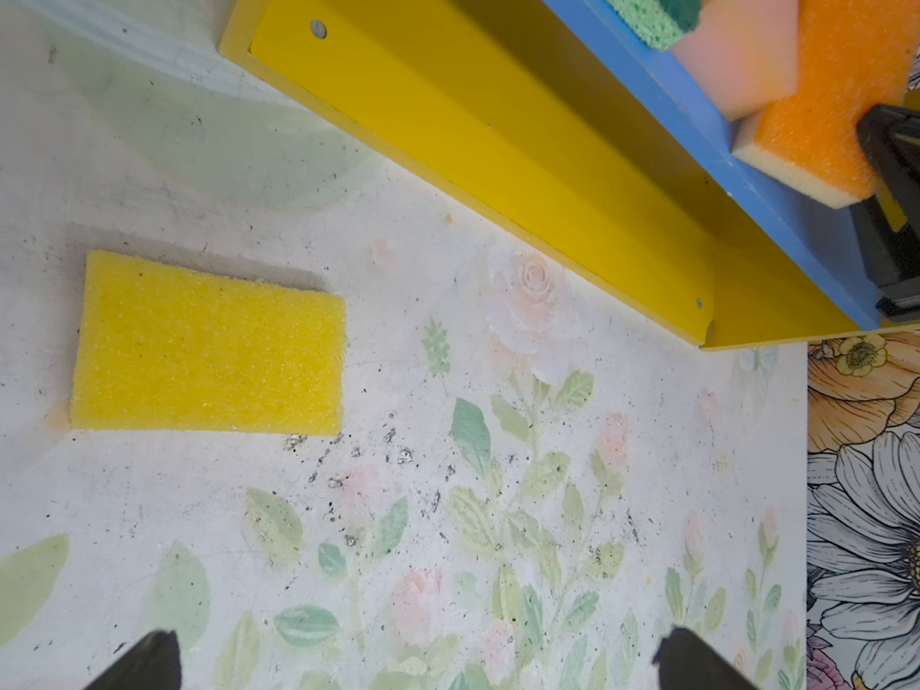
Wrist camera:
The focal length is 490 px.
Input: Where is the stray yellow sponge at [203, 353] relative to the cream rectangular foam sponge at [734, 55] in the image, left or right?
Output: left
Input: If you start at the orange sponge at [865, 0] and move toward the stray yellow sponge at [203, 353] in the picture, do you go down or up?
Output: down
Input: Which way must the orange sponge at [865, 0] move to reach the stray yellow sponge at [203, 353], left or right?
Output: left
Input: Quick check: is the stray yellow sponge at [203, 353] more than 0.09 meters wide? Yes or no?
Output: no
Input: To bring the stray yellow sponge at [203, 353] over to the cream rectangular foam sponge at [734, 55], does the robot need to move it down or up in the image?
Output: up
